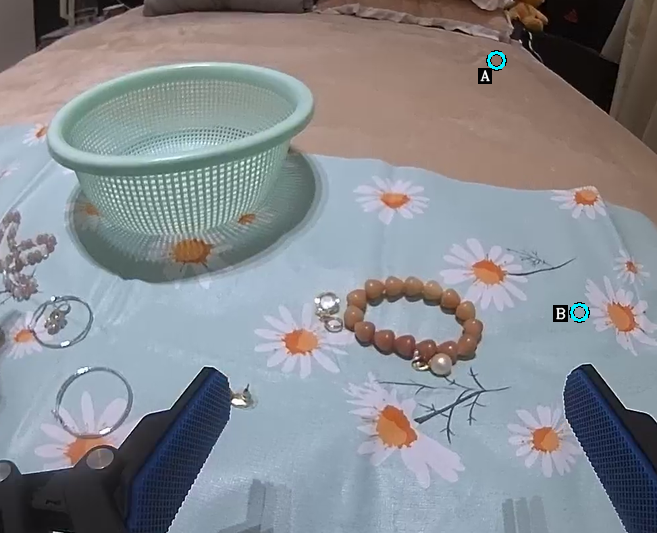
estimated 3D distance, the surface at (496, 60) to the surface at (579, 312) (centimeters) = 81
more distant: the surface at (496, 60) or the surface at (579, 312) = surface at (496, 60)
